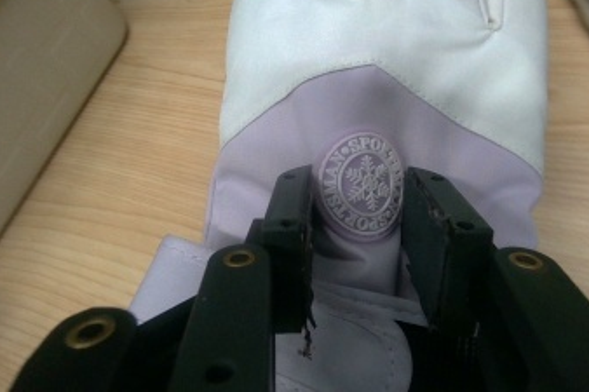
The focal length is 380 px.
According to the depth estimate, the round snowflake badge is 9.7 cm from the camera.
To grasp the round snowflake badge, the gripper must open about 2.2 cm.
